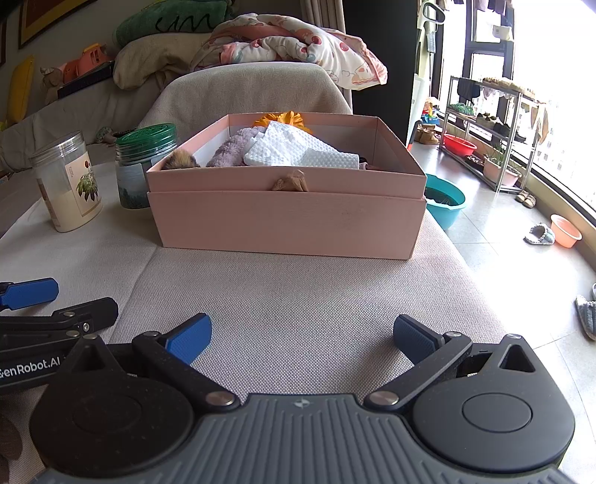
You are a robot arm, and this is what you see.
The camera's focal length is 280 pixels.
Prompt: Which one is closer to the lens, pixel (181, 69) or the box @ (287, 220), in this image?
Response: Going with the box @ (287, 220).

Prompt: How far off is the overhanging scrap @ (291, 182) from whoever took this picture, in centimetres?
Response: Roughly 17 cm from the viewpoint.

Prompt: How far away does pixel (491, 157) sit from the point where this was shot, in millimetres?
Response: 1759 mm from the camera.

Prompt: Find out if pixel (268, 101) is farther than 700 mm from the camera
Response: no

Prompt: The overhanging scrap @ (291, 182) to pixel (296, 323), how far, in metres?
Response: Looks like 0.09 m.

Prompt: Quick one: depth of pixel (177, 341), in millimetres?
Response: Roughly 96 mm.

